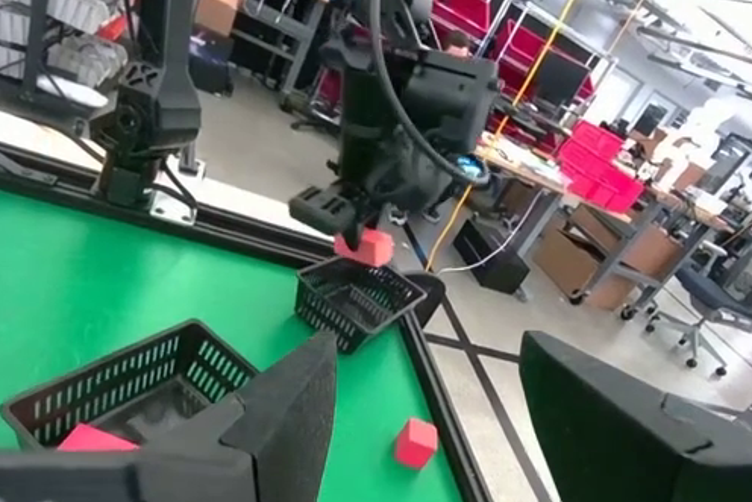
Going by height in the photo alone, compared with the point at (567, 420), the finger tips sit higher.
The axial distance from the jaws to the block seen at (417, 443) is 26.8 cm.
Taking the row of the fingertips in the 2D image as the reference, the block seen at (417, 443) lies below it.
